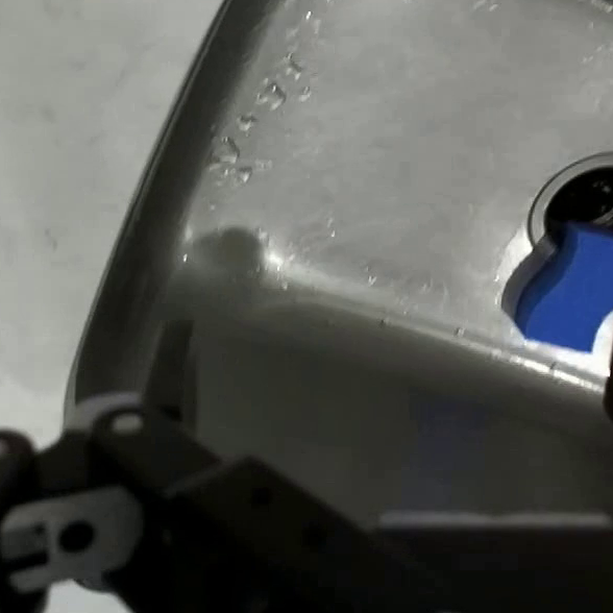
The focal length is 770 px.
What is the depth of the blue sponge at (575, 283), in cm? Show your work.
Real size ≈ 7.5 cm
Opposite edges: (545, 263), (612, 309)
Size in pixels = √((612 − 545)² + (309 − 263)²) = 81 px
Depth = focal length × real size / size in pixels = 770 × 7.5 / 81 = 71.3 cm
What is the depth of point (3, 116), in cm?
32.3
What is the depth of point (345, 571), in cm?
7.8
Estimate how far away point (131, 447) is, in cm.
11.0
